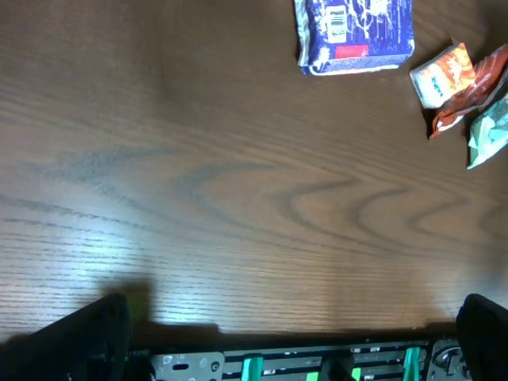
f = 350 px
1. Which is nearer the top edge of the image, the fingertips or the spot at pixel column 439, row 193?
the spot at pixel column 439, row 193
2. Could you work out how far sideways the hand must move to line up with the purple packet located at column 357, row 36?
6.6 cm to the right
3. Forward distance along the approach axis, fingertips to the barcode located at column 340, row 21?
around 30.8 cm
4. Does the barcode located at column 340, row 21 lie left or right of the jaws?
right
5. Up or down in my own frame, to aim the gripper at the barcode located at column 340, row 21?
up
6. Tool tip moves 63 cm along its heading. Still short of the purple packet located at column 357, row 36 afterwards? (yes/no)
no
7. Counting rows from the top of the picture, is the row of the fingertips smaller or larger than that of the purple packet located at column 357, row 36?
larger
